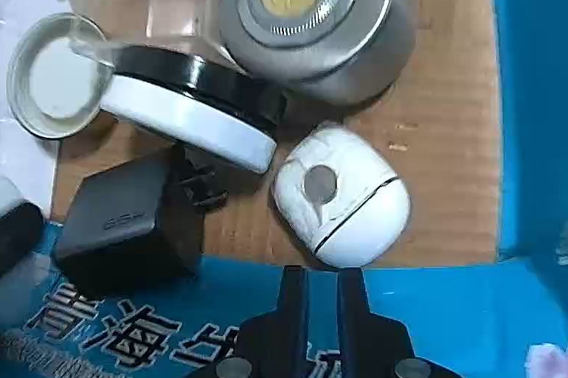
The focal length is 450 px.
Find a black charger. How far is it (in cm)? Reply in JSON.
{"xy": [132, 223], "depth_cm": 15.2}
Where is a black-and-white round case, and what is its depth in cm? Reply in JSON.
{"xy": [198, 105], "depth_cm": 13.9}
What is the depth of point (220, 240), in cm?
19.3
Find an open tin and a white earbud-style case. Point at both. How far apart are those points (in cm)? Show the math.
Open tin: at (57, 84), depth ≈ 19.0 cm
White earbud-style case: at (341, 201), depth ≈ 15.9 cm
Offset across the image ≈ 14.5 cm
Depth offset = 19.0 - 15.9 = 3.1 cm
Straight-line distance = sqrt(offset across the image^2 + depth offset^2) = sqrt(14.5^2 + 3.1^2) = 14.8 cm
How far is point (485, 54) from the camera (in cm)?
17.2
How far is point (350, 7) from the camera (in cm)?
13.5
